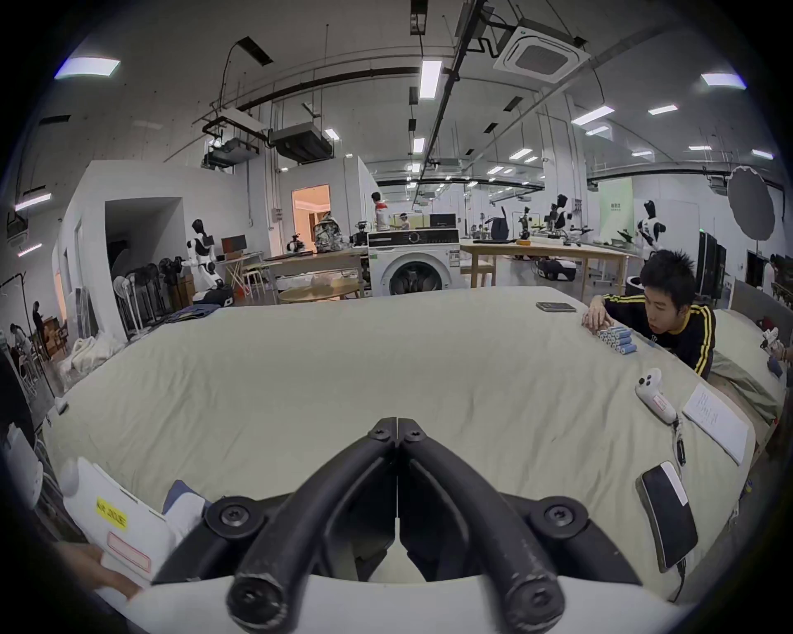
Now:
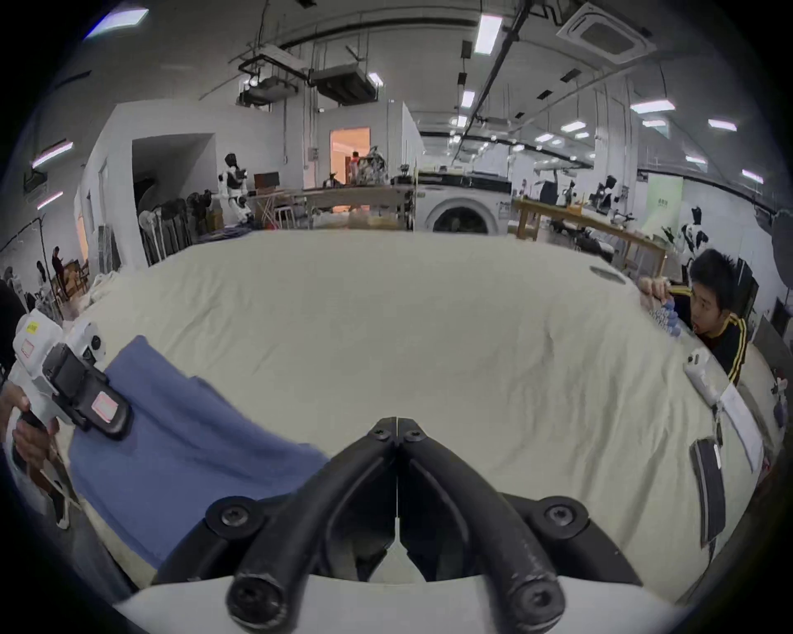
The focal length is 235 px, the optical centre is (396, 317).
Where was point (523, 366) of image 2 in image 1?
[441, 439]
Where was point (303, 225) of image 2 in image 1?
[271, 290]
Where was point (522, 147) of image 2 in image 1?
[475, 183]
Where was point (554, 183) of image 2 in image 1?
[503, 219]
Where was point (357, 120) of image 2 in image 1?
[316, 178]
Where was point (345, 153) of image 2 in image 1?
[308, 211]
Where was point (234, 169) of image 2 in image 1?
[202, 235]
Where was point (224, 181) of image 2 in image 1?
[193, 248]
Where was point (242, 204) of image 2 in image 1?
[211, 271]
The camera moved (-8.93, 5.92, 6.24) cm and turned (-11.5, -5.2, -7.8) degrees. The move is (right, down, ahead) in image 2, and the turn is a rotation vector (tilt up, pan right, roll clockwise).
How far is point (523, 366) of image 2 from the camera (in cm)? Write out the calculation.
In image 1: (441, 439)
Lens distortion: too large to triangulate
Estimated depth ~ 26.9 cm
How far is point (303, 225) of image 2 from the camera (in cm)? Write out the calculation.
In image 1: (271, 290)
Lens distortion: too large to triangulate
Estimated depth ~ 426.5 cm
